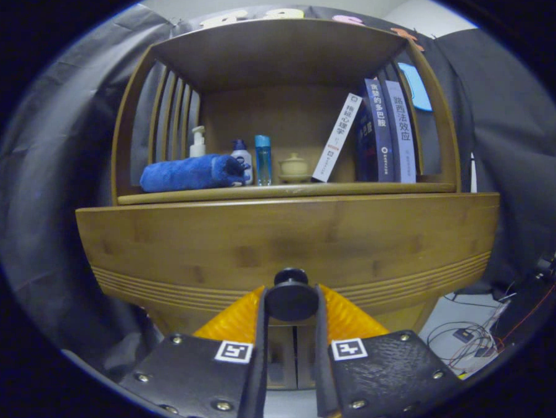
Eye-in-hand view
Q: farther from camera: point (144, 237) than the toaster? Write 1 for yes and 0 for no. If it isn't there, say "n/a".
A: n/a
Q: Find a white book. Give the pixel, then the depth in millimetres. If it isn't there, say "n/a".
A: (337, 136), 395 mm
